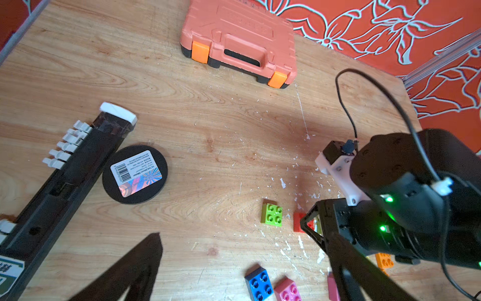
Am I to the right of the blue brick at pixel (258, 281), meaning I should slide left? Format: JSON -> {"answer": false}
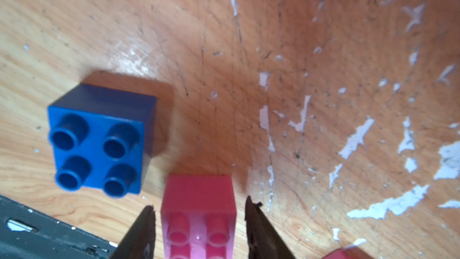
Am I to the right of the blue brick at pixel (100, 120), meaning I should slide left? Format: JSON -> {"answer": true}
